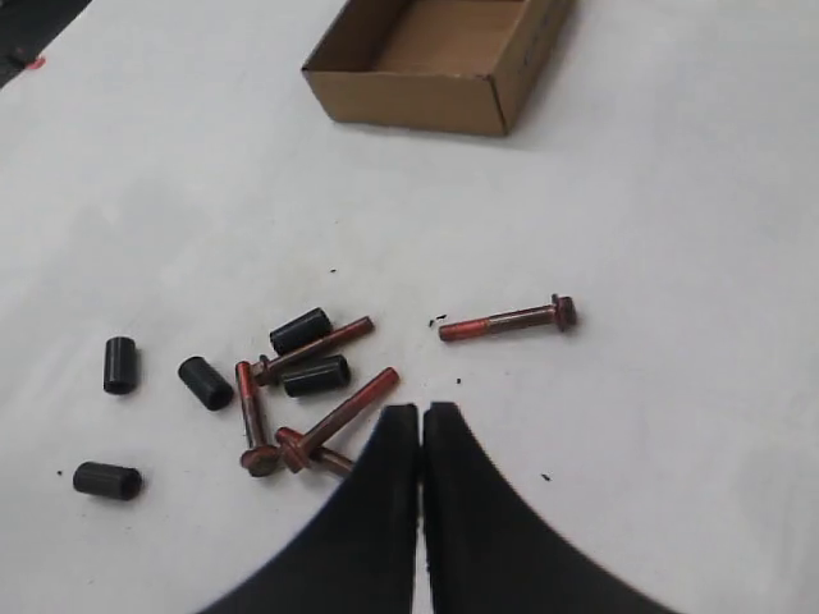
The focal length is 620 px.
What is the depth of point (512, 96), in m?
0.41
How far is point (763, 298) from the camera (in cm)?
30.8
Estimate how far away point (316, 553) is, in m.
0.07
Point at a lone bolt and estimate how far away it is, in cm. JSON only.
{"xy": [507, 319], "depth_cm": 33.4}
